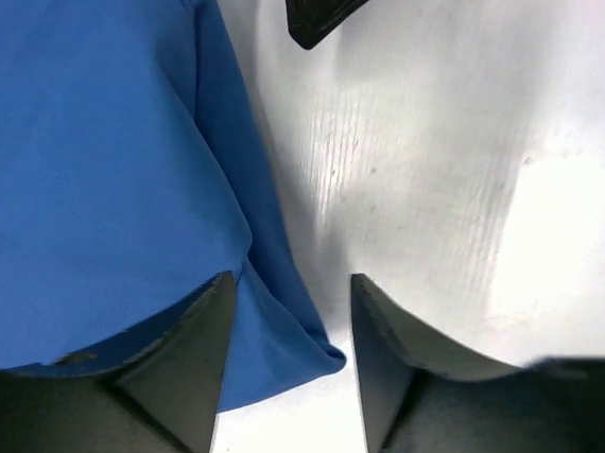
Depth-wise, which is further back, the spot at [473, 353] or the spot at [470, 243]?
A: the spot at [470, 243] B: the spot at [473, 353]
A: the spot at [470, 243]
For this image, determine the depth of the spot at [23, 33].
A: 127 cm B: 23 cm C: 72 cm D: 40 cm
B: 23 cm
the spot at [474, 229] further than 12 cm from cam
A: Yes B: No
A: Yes
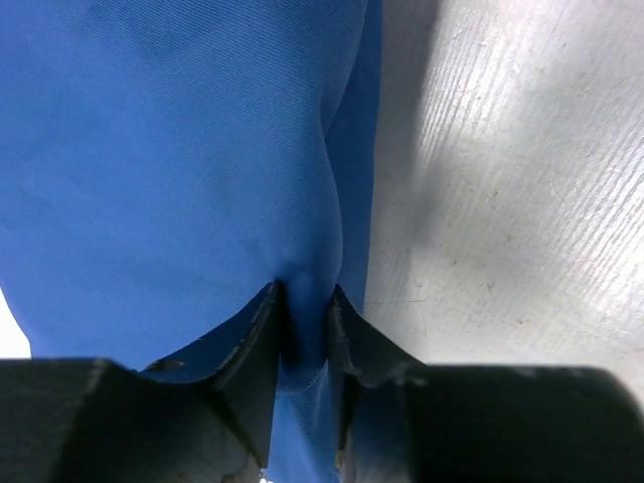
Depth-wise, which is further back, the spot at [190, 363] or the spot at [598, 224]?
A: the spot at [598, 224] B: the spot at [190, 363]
A: the spot at [598, 224]
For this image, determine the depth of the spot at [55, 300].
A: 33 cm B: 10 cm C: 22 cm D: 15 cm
C: 22 cm
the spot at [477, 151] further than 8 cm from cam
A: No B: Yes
B: Yes
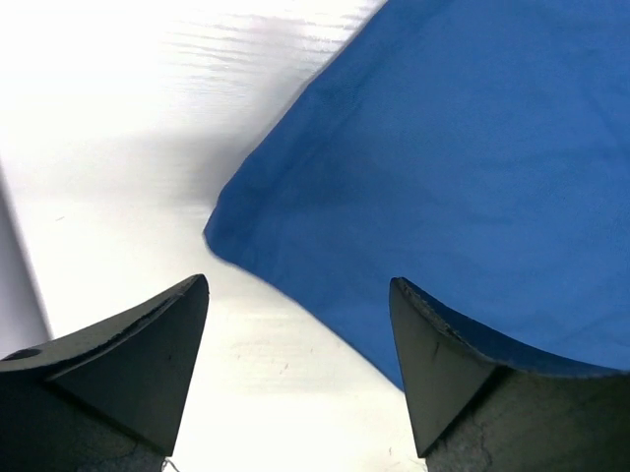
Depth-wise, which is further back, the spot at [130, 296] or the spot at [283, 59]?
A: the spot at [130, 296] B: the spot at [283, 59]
A: the spot at [130, 296]
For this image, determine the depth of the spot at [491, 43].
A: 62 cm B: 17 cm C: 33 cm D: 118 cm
B: 17 cm
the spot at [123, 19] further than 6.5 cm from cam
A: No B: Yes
B: Yes
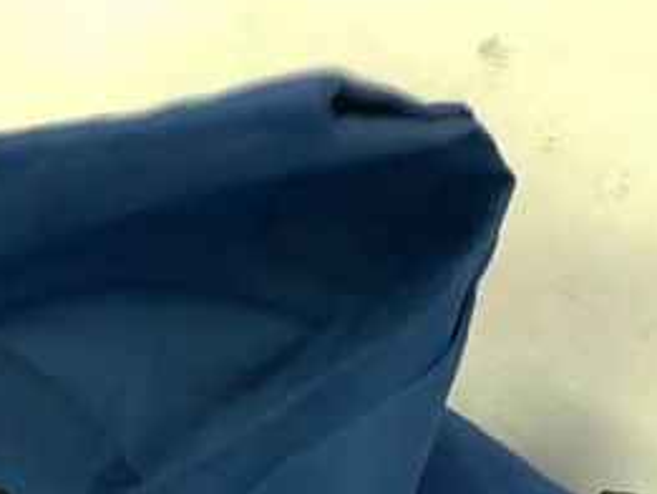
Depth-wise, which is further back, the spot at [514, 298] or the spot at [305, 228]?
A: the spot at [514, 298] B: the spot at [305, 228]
A: the spot at [514, 298]
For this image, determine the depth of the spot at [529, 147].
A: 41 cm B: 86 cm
A: 41 cm
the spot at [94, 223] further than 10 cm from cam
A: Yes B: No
A: Yes
